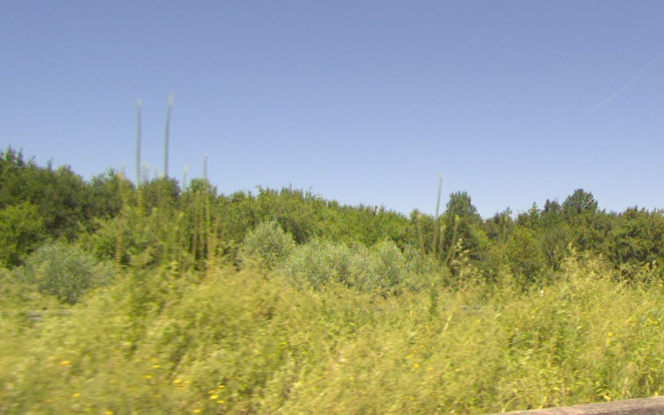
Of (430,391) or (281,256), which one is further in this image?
(281,256)

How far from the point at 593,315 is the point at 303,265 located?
21.5 m

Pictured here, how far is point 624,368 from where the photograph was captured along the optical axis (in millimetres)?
3577

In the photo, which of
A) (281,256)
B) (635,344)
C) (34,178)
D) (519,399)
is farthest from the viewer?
(34,178)

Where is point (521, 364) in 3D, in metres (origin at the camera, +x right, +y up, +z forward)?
(1.04, -0.84, 3.50)

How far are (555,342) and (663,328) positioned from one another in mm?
680

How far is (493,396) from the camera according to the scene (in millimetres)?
3490

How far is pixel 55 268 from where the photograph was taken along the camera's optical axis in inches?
307

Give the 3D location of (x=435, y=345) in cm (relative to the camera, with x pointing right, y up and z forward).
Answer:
(59, -76, 372)

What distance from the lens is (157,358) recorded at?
279cm

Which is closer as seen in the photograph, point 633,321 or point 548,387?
point 548,387

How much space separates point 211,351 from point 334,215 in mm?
50460

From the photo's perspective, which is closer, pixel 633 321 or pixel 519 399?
pixel 519 399

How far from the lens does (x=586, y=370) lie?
347 centimetres

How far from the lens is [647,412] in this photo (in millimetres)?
2881

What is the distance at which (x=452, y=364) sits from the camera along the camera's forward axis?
125 inches

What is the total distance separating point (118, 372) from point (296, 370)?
113 centimetres

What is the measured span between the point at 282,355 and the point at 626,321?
2.32 metres

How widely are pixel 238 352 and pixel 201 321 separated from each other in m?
0.29

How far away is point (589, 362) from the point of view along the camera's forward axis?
3.72 metres

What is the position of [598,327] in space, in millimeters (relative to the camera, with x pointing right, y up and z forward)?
(1732, -748, 4058)

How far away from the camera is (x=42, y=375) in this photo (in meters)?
3.23

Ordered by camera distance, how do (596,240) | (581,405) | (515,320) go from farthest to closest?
(596,240), (515,320), (581,405)
